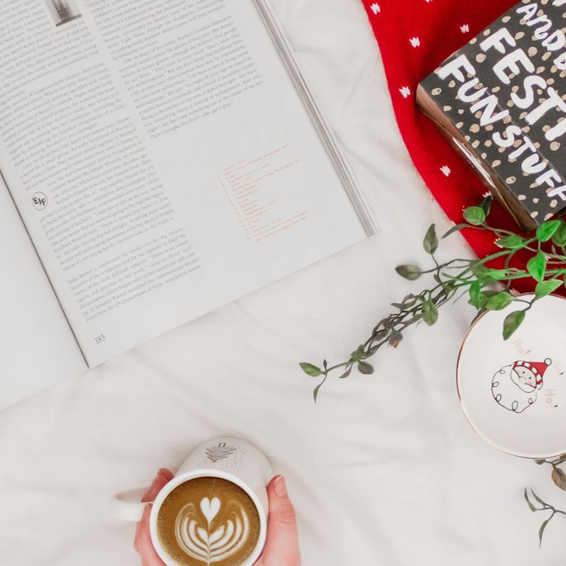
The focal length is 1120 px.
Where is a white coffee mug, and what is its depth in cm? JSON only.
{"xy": [209, 464], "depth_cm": 72.3}
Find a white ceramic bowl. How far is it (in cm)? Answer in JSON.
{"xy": [537, 378], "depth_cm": 72.5}
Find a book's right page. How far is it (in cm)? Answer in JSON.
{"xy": [143, 114], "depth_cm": 78.9}
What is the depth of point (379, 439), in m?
0.774
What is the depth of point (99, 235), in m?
0.780
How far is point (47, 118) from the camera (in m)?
0.783
